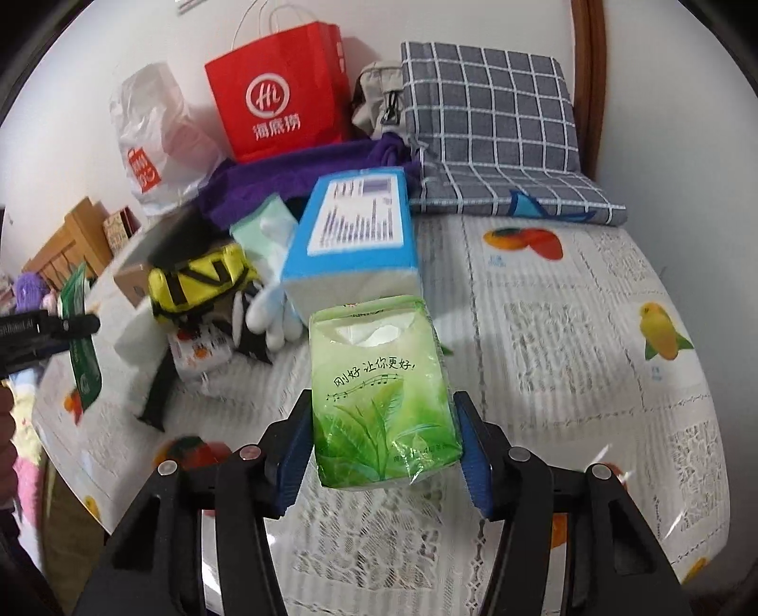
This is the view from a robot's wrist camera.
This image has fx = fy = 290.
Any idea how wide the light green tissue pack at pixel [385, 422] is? 5.0 cm.
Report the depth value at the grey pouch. 38.6 cm.
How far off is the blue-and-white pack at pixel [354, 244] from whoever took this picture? 18.4 cm.
